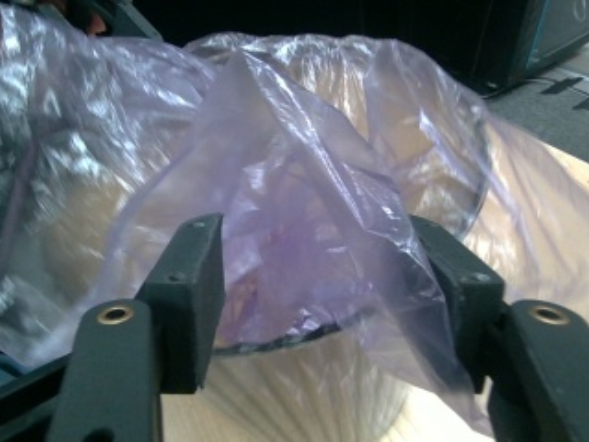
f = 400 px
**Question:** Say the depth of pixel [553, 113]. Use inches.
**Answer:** roughly 60.0 in

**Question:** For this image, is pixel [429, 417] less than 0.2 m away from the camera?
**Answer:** no

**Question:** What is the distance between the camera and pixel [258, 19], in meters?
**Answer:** roughly 1.331 m

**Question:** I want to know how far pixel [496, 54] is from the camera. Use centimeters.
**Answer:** roughly 148.0 cm

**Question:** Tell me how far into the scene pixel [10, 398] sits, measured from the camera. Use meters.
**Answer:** roughly 0.058 m

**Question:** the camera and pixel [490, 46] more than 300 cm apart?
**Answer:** no

